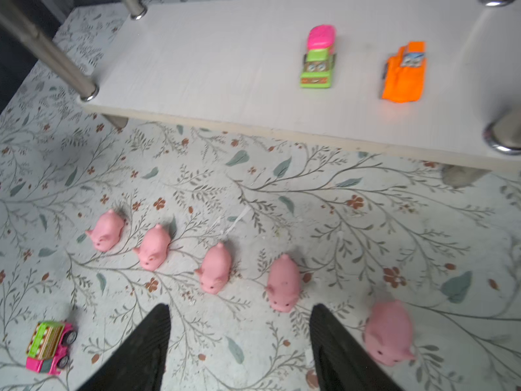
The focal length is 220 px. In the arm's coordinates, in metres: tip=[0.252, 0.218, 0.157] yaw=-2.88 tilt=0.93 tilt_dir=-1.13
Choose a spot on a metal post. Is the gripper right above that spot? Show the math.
Metal post: pixel (16, 18)
Going straight down, the gripper lands at: (271, 307)
Error right in the image ≈ -0.228 m
Error up in the image ≈ 0.255 m
Image right, in the arm's axes = (cos(yaw), sin(yaw)) = (cos(-2.88), sin(-2.88)) = (-0.966, -0.259)
Image up, in the arm's axes = (-sin(yaw), cos(yaw)) = (0.259, -0.966)
Move = error right × image right + error up × image up = -0.228 × (-0.966, -0.259) + 0.255 × (0.259, -0.966) = (0.286, -0.187) m
New position = tip + move = (0.252, 0.218) + (0.286, -0.187) = (0.538, 0.031) m
Distance to move = √(0.286² + (-0.187)²) = 0.342 m
Lined up (within 0.02 m)? 0.342 ≥ 0.02, so no
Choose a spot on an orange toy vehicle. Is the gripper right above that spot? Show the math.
Orange toy vehicle: pixel (404, 72)
Going straight down, the gripper lands at: (271, 307)
Error right in the image ≈ 0.134 m
Error up in the image ≈ 0.167 m
Image right, in the arm's axes = (cos(yaw), sin(yaw)) = (cos(-2.88), sin(-2.88)) = (-0.966, -0.259)
Image up, in the arm's axes = (-sin(yaw), cos(yaw)) = (0.259, -0.966)
Move = error right × image right + error up × image up = 0.134 × (-0.966, -0.259) + 0.167 × (0.259, -0.966) = (-0.086, -0.196) m
New position = tip + move = (0.252, 0.218) + (-0.086, -0.196) = (0.166, 0.022) m
Distance to move = √((-0.086)² + (-0.196)²) = 0.214 m
Lined up (within 0.02 m)? 0.214 ≥ 0.02, so no
